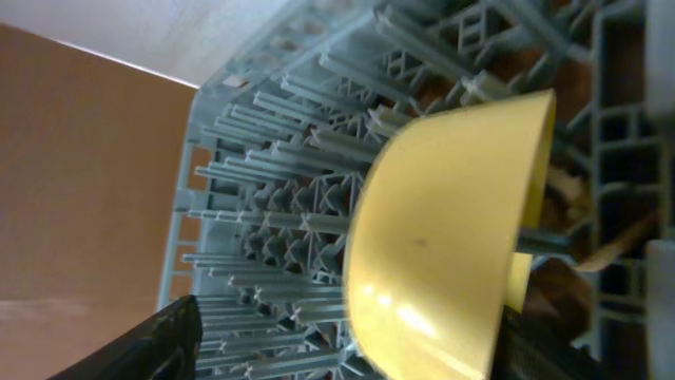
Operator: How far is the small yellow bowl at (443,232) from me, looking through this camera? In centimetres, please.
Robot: 8.6 centimetres
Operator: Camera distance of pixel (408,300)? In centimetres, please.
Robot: 9.2 centimetres
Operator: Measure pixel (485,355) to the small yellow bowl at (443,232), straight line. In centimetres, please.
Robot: 3.0 centimetres
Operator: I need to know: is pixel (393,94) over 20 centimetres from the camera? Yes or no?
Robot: Yes
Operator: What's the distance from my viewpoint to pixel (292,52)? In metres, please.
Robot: 0.336 metres
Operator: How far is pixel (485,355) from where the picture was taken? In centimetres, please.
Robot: 8.1 centimetres
